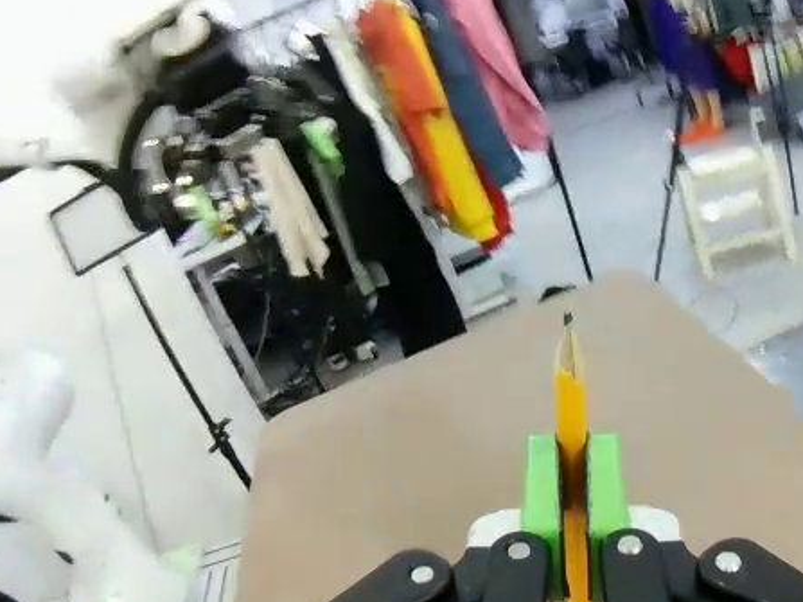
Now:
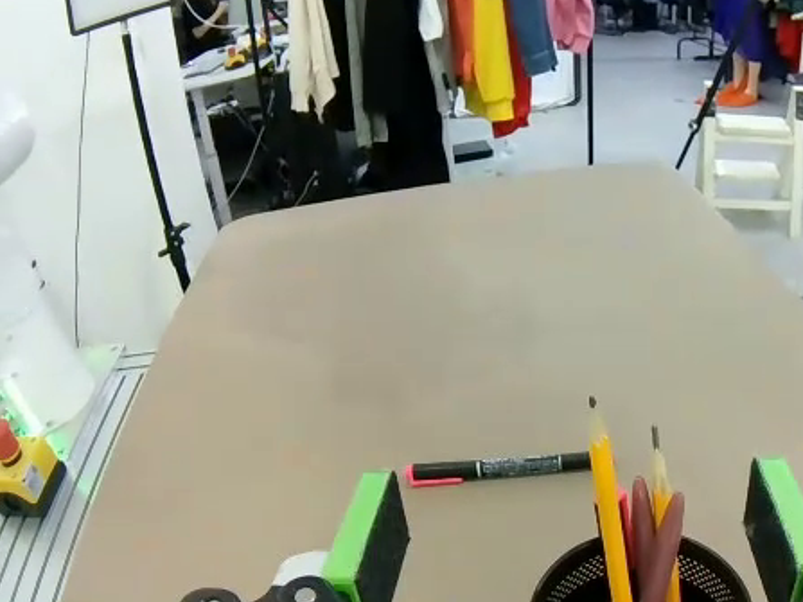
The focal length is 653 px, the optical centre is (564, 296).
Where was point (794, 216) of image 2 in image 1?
[788, 239]
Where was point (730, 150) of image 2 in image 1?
[710, 193]
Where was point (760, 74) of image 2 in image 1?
[721, 100]
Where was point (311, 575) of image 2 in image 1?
on the gripper
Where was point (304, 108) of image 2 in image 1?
[304, 273]
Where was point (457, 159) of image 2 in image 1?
[458, 271]
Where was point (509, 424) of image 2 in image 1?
hidden
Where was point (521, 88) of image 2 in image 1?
[498, 204]
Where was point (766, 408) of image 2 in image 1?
[751, 493]
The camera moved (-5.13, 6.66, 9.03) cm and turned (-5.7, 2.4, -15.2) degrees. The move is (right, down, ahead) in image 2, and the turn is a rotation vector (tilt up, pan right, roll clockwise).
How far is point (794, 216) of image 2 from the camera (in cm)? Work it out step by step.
In image 1: (788, 239)
Lens distortion: too large to triangulate
Depth ≈ 273.5 cm
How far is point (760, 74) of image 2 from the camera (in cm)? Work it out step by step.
In image 1: (721, 100)
Lens distortion: too large to triangulate
Depth ≈ 413.1 cm
